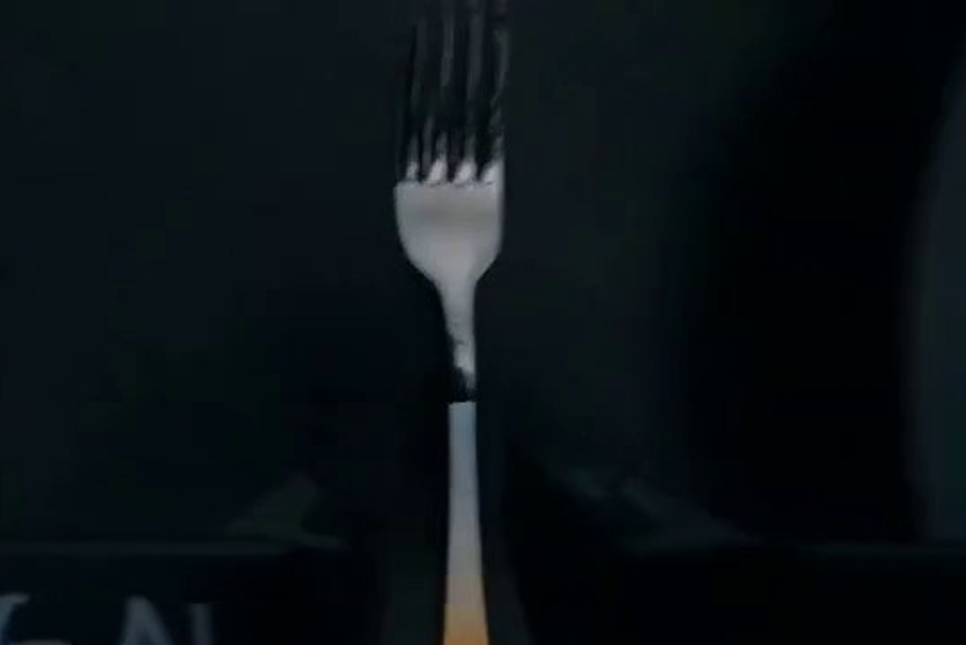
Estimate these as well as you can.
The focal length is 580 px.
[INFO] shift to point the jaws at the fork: 0.0 centimeters to the left, 4.6 centimeters up.
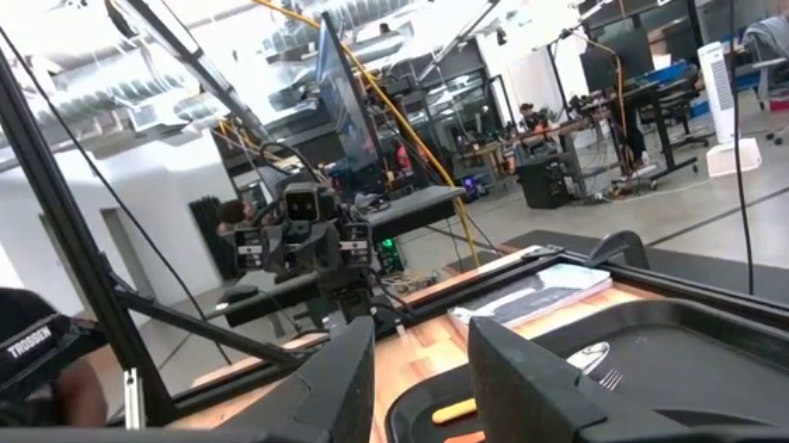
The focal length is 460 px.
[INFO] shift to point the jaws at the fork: 21.7 centimeters to the right, 21.3 centimeters down.
